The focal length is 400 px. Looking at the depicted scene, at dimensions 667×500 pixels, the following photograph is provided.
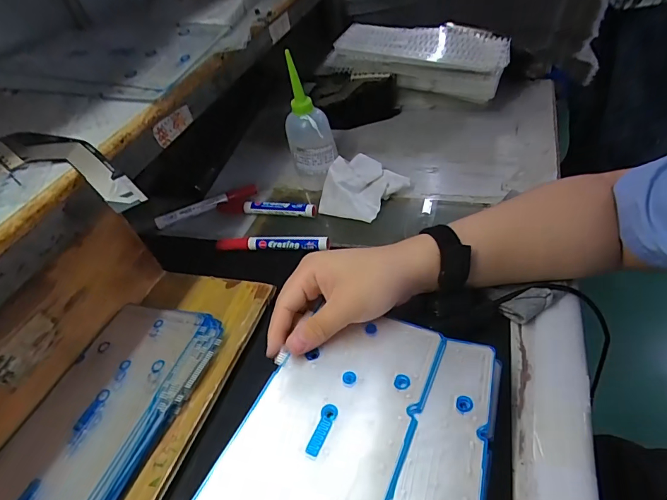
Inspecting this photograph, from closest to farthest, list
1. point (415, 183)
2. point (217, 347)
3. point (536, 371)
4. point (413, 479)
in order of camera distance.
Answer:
point (413, 479), point (536, 371), point (217, 347), point (415, 183)

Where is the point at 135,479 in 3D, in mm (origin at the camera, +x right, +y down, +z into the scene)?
(-152, 179, 323)

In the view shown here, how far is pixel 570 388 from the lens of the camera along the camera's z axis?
319mm

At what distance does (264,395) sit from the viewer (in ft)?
0.978

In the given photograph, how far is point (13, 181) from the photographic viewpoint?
0.287m

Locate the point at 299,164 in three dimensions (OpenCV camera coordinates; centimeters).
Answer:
(-4.4, -11.7, 54.9)

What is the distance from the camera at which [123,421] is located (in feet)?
1.116

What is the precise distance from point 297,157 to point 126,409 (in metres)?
0.347

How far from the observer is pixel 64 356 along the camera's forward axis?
396mm

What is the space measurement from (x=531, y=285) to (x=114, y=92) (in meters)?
0.425

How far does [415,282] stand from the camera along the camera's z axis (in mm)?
338

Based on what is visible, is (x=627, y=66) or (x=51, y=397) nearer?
(x=51, y=397)

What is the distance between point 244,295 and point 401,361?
0.661 feet

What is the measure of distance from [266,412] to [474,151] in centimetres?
49.4

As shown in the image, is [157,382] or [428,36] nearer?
[157,382]

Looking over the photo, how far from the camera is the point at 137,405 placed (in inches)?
13.74

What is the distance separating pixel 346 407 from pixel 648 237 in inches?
11.07

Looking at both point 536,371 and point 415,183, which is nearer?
point 536,371

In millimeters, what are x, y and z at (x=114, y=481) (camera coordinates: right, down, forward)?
(-162, 173, 312)

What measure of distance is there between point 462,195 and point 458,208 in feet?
0.079

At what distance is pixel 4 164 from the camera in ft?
0.998

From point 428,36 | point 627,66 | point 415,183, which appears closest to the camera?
point 415,183

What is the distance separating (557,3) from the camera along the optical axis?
664 millimetres
